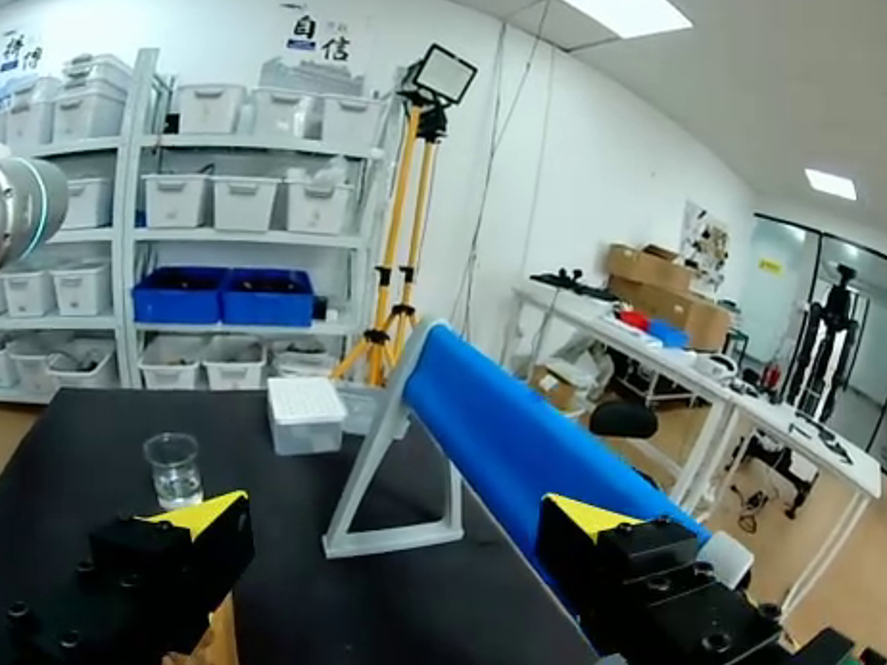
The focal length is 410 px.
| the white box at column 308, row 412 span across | 11.1 cm |
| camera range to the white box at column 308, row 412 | 57.1 cm |
